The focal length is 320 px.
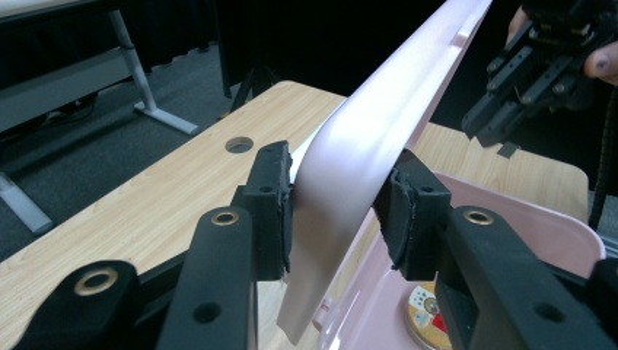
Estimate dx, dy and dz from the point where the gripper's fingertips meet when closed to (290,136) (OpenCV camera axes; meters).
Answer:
(-0.038, -0.066, 0.468)

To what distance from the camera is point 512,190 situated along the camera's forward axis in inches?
18.42

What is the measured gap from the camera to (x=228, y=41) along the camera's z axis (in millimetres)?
1410

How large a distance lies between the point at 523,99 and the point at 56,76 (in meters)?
1.791

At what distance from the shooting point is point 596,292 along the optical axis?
0.061 metres

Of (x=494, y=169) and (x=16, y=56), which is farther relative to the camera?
(x=16, y=56)

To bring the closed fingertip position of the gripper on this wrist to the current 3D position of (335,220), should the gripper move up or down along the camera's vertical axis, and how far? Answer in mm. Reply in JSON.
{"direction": "down", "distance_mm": 18}

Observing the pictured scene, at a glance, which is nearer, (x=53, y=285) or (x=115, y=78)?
(x=53, y=285)

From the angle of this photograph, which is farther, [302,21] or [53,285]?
[302,21]

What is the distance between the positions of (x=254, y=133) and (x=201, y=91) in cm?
163.3

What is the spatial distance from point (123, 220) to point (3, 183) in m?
1.363

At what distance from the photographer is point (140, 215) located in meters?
0.439

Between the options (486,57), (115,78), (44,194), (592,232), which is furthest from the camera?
(115,78)

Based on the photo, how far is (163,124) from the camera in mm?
1753

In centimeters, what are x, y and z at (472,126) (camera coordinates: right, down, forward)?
(15.1, -4.5, 29.1)

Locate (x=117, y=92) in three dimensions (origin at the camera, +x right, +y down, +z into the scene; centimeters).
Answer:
(-123.3, -53.1, 201.8)

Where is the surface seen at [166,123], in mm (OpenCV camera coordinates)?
(-772, -283, 1710)

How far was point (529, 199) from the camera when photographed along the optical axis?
45.5 cm

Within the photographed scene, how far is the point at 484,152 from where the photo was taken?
0.531m

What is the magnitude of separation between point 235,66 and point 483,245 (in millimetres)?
1589

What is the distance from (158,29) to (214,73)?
44.6 centimetres

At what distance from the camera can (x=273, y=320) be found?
13.12 inches

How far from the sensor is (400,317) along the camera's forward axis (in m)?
0.330

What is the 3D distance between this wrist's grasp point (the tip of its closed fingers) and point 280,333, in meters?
0.274

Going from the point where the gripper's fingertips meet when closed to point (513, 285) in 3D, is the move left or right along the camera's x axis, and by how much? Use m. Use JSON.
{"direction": "right", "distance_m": 0.030}

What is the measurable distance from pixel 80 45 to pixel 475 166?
5.787ft

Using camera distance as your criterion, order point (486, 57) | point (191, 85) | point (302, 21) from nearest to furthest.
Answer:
point (486, 57)
point (302, 21)
point (191, 85)
